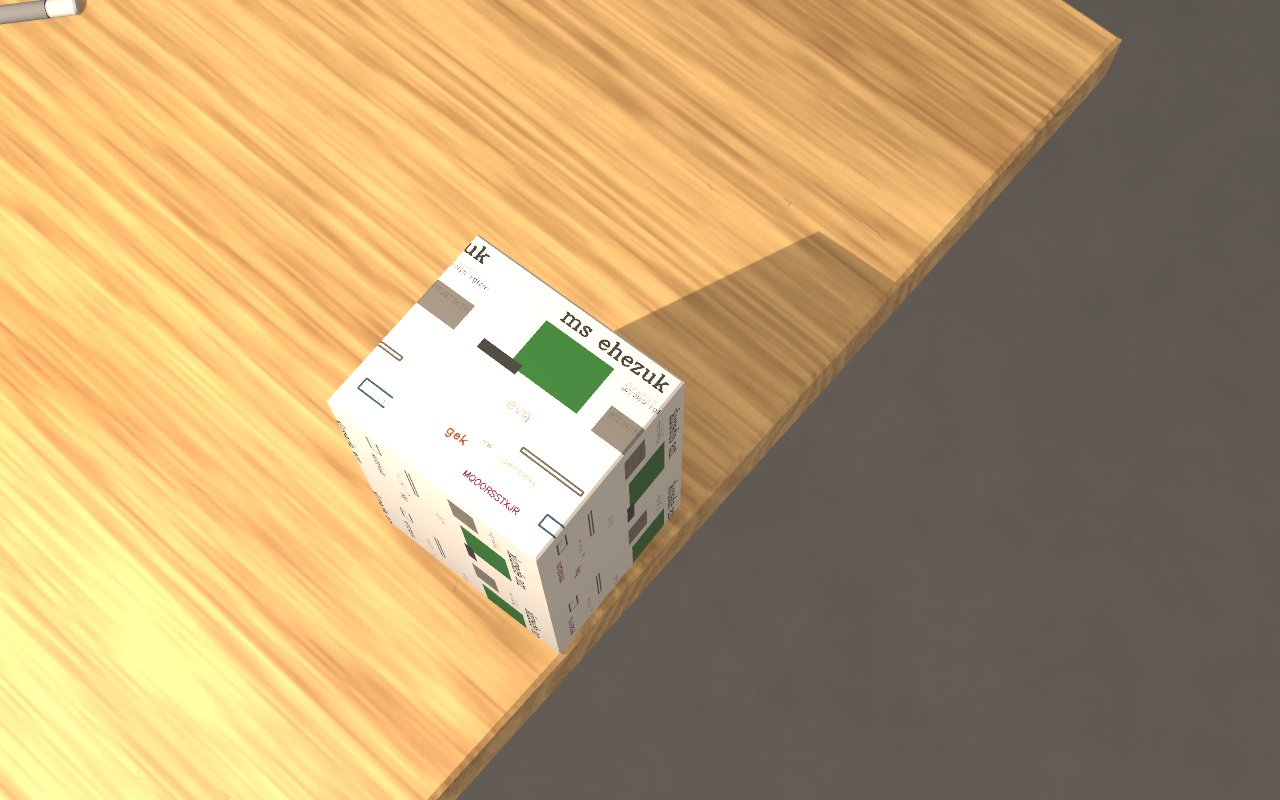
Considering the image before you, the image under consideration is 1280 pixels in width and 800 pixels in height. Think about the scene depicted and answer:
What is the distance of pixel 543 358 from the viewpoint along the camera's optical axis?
0.47 meters

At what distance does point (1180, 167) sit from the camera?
1.46 metres

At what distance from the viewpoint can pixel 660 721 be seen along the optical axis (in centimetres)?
128.2

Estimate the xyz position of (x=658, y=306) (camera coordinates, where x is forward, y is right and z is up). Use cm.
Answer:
(60.1, 0.7, 3.4)

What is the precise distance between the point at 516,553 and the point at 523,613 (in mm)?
83

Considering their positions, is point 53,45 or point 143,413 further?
point 53,45

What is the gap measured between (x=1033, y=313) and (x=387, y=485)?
3.252 ft

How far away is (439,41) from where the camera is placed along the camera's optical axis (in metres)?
0.64

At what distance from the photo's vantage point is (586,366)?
0.47m

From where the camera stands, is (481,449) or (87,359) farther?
(87,359)

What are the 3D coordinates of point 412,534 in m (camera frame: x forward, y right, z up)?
(0.559, -0.078, -0.046)

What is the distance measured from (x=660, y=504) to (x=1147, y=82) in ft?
3.60

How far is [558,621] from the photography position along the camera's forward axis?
1.705 feet

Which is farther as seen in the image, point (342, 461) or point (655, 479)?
point (342, 461)

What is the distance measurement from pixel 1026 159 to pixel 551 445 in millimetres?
280

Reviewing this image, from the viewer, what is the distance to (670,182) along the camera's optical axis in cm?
62.0

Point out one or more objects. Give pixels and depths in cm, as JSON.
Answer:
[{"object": "box", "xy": [517, 440], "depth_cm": 45.9}]

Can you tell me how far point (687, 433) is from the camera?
583 mm
